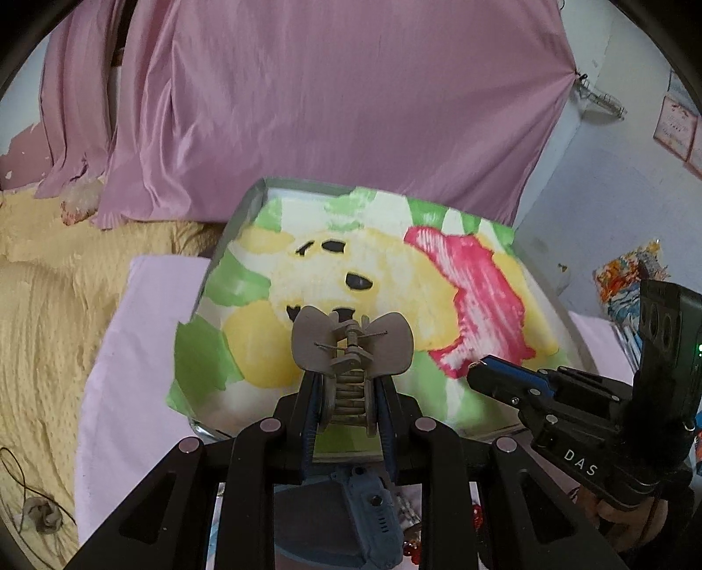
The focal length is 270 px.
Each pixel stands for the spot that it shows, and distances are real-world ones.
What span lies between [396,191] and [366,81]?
409 mm

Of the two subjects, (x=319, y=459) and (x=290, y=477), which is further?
(x=319, y=459)

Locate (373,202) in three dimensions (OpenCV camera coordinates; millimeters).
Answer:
(28, -111, 276)

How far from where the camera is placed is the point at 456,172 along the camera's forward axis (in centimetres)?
83.8

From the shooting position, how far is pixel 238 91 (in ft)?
1.74

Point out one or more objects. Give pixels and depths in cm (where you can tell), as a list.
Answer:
- pale painted wall (614, 210)
- yellow blanket (48, 315)
- pink curtain (342, 109): 65.6 cm

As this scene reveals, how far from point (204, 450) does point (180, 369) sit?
0.04 metres

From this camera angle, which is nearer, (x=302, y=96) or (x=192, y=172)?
(x=192, y=172)

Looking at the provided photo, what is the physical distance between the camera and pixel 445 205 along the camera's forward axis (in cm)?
92.7

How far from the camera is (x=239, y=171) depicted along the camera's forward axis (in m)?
0.66

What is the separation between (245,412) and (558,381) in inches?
7.87

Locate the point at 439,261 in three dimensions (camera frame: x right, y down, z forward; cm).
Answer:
(10.0, -4.8, 27.8)

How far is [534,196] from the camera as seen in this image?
104.9cm

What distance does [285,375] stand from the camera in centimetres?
15.0

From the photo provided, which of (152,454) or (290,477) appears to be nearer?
(290,477)

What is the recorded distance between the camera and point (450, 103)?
663mm

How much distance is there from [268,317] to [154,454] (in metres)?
0.11

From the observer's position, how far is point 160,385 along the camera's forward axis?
4.96 inches
